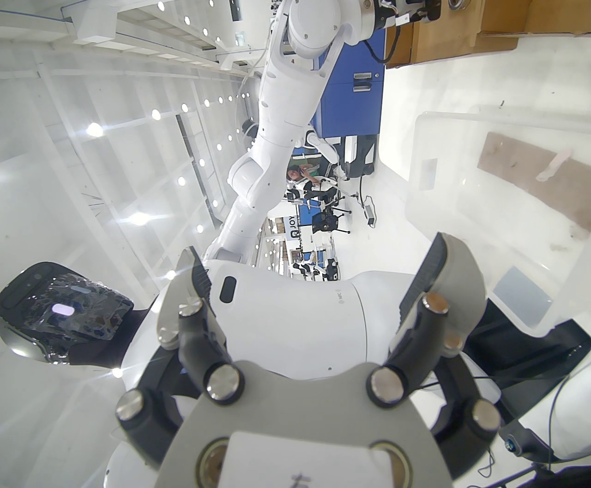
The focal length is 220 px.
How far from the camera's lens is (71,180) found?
2844mm

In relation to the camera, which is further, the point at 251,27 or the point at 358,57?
the point at 251,27

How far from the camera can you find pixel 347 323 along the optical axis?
16.89 inches

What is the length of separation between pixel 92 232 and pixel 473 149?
172.80 inches

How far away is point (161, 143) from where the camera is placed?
460.8cm

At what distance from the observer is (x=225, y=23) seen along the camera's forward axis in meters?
6.109

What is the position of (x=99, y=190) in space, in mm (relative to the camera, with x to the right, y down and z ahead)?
(-3157, -677, 3229)

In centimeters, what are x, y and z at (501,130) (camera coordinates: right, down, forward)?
(29.9, -15.5, 31.9)

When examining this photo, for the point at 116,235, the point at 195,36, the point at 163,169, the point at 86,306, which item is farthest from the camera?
the point at 195,36

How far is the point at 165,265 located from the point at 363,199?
4057 mm

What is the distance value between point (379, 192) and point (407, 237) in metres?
0.703

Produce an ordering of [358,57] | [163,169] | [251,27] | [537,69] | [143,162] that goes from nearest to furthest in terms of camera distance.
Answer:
[537,69]
[358,57]
[143,162]
[163,169]
[251,27]

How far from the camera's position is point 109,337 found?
0.401 m

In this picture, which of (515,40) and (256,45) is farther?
(256,45)

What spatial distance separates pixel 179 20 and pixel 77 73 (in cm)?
305.4

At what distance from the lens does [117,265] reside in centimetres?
341.9

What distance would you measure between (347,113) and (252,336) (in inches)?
54.90

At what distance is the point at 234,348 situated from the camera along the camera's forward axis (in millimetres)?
354

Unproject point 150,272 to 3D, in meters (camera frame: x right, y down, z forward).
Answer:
(-2.865, 0.734, 4.047)

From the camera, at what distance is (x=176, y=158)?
5.001 m

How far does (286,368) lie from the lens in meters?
0.363

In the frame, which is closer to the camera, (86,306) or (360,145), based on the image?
(86,306)

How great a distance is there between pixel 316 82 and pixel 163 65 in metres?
6.614
